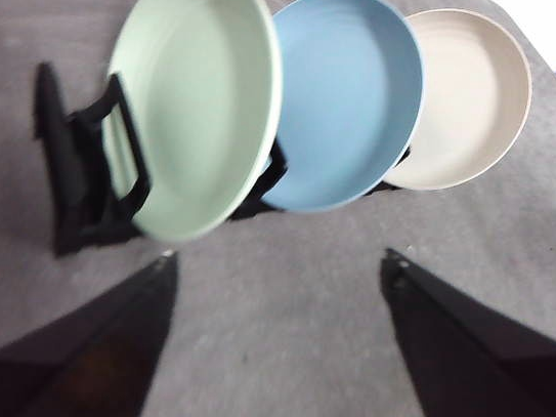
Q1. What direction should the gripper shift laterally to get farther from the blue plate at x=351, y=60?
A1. left

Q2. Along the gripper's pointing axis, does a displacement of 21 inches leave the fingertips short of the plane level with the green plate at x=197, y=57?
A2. Nope

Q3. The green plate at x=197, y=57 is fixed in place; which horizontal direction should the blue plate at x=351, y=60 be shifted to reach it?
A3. left

